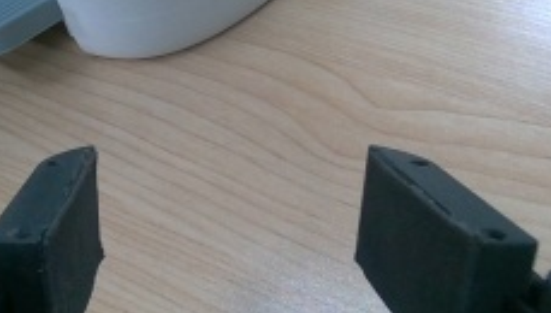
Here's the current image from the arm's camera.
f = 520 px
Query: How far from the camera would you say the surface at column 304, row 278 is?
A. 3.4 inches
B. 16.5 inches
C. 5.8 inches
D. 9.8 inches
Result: C
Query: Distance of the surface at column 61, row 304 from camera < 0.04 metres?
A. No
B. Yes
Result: A
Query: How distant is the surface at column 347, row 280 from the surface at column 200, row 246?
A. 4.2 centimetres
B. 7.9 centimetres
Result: A
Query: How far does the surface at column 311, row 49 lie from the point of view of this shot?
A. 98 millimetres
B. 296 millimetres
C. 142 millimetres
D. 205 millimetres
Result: D
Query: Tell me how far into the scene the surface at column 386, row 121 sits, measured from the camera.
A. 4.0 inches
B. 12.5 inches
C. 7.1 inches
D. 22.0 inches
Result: C
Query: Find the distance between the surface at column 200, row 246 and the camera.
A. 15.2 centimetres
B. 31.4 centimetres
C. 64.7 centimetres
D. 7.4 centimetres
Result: A
